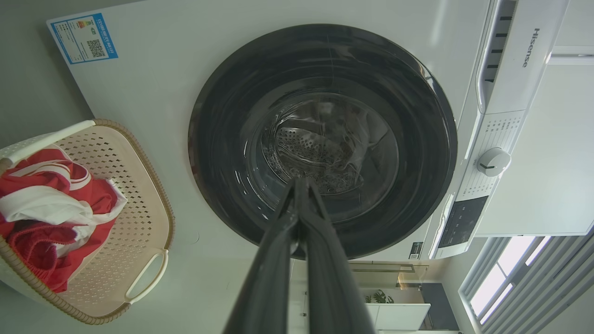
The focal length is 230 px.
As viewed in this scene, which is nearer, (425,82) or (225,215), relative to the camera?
(425,82)

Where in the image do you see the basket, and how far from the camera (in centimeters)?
[134,185], 44.4 centimeters

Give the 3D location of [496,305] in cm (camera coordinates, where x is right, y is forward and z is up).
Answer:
(187.0, 200.8, -120.4)

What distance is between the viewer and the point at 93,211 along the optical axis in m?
0.401

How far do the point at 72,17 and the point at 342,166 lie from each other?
1.793 feet

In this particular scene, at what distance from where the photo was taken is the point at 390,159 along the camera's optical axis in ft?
1.417

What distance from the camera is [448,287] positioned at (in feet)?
8.994

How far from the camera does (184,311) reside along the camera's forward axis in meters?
0.788

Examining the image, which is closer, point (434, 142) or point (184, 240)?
point (434, 142)

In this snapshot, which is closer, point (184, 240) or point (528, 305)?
point (184, 240)

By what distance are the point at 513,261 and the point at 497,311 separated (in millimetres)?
527

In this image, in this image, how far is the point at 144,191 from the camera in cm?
45.1

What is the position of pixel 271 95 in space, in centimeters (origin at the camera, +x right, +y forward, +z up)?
(-4.5, 38.8, 14.3)

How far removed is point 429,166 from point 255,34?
362 millimetres

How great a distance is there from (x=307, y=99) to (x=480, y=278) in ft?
9.752

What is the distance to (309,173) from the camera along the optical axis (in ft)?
1.662

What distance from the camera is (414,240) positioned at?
0.533 m

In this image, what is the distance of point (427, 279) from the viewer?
284.6 centimetres
